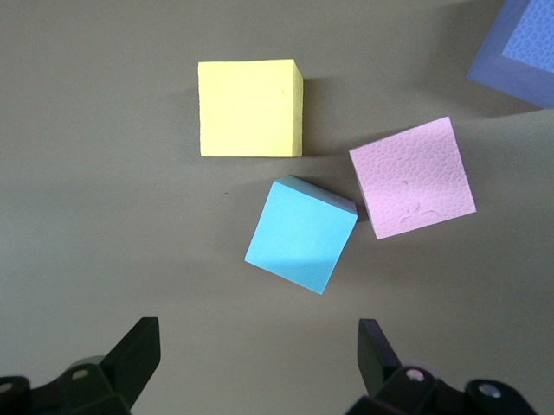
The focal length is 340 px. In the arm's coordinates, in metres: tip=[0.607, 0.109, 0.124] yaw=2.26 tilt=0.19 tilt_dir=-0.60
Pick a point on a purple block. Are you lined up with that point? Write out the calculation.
Purple block: pixel (412, 179)
Going straight down, the gripper lands at: (294, 263)
Error right in the image ≈ 0.081 m
Error up in the image ≈ 0.075 m
Image right, in the arm's axes = (cos(yaw), sin(yaw)) = (cos(2.26), sin(2.26)) = (-0.636, 0.772)
Image up, in the arm's axes = (-sin(yaw), cos(yaw)) = (-0.772, -0.636)
Move = error right × image right + error up × image up = 0.081 × (-0.636, 0.772) + 0.075 × (-0.772, -0.636) = (-0.109, 0.015) m
Target = tip + move = (0.607, 0.109) + (-0.109, 0.015) = (0.498, 0.124) m
Distance to move = √((-0.109)² + 0.015²) = 0.110 m
Lined up (within 0.02 m)? 0.110 ≥ 0.02, so no
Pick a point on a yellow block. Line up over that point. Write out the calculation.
Yellow block: pixel (251, 99)
Going straight down, the gripper lands at: (294, 263)
Error right in the image ≈ -0.018 m
Error up in the image ≈ 0.125 m
Image right, in the arm's axes = (cos(yaw), sin(yaw)) = (cos(2.26), sin(2.26)) = (-0.636, 0.772)
Image up, in the arm's axes = (-sin(yaw), cos(yaw)) = (-0.772, -0.636)
Move = error right × image right + error up × image up = -0.018 × (-0.636, 0.772) + 0.125 × (-0.772, -0.636) = (-0.085, -0.093) m
Target = tip + move = (0.607, 0.109) + (-0.085, -0.093) = (0.522, 0.016) m
Distance to move = √((-0.085)² + (-0.093)²) = 0.126 m
Lined up before the move (within 0.02 m)? 0.126 ≥ 0.02, so no
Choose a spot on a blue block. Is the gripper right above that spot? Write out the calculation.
Blue block: pixel (306, 222)
Going straight down, the gripper lands at: (294, 263)
Error right in the image ≈ 0.018 m
Error up in the image ≈ 0.046 m
Image right, in the arm's axes = (cos(yaw), sin(yaw)) = (cos(2.26), sin(2.26)) = (-0.636, 0.772)
Image up, in the arm's axes = (-sin(yaw), cos(yaw)) = (-0.772, -0.636)
Move = error right × image right + error up × image up = 0.018 × (-0.636, 0.772) + 0.046 × (-0.772, -0.636) = (-0.047, -0.015) m
Target = tip + move = (0.607, 0.109) + (-0.047, -0.015) = (0.560, 0.094) m
Distance to move = √((-0.047)² + (-0.015)²) = 0.049 m
Lined up (within 0.02 m)? 0.049 ≥ 0.02, so no
